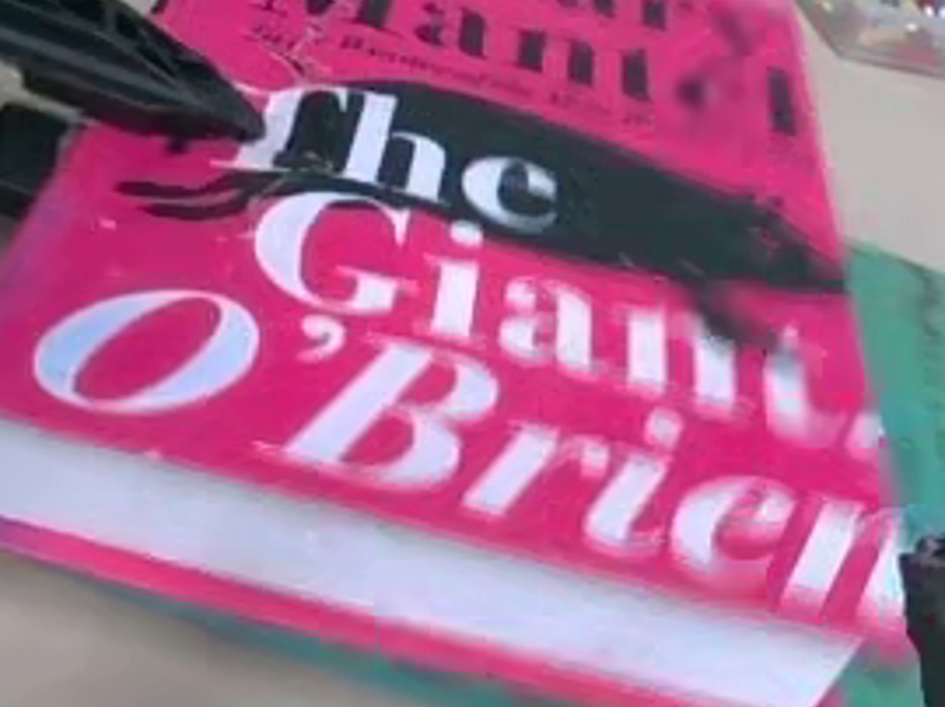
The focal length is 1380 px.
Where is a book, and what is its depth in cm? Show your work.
Location: (463, 369)
Edges: (51, 182), (869, 405)
Size in pixels = √((869 - 51)² + (405 - 182)²) = 848 px
Real size ≈ 16.3 cm
Depth = focal length · real size / size in pixels = 1380 · 16.3 / 848 = 26.5 cm
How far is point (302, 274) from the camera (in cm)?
25.8
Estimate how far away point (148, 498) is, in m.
0.23
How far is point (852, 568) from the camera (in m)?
0.24
